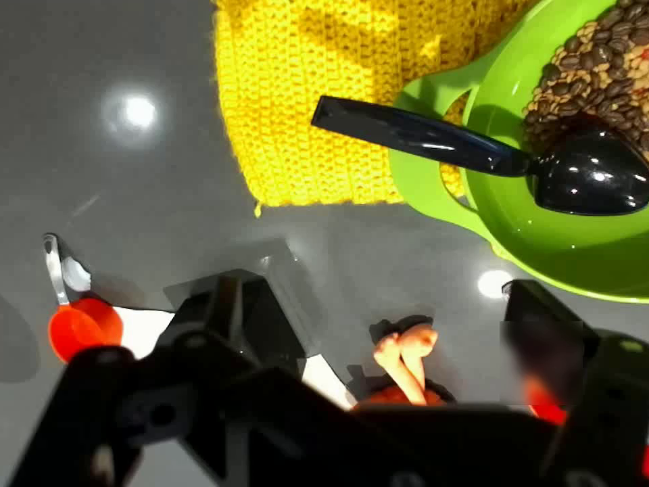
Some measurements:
Estimate the real-world distance between point 102,184 and point 436,291. Measure in meters. Reply in plain English.
Answer:
The actual distance between point 102,184 and point 436,291 is close to 0.318 metres.
What is the distance between the camera and point 171,395 (meters)? Reply in plain English.
Answer:
In this image, the depth of point 171,395 is roughly 0.109 metres.
please estimate depth for point 171,431
Measure in meters. Reply in plain English.
Answer:
Point 171,431 sits 0.112 metres from the camera.
How far does the camera sit from point 102,184 (meters)? Reply in plain English.
Answer:
From where the picture was taken, point 102,184 is about 0.448 metres away.
Find the depth of point 528,65. Measure in meters. Reply in plain English.
Answer:
Seen from the camera, point 528,65 lies at a depth of 0.310 metres.
Tell me how much more distant point 154,325 is than point 541,107. Measure in meters. Reply in plain English.
Answer:
The depth gap between point 541,107 and the farther point 154,325 is 0.205 metres.
Point 436,291 is how far from the camera (meters)? Reply in plain English.
Answer:
Measured from the camera, point 436,291 is 0.438 metres away.
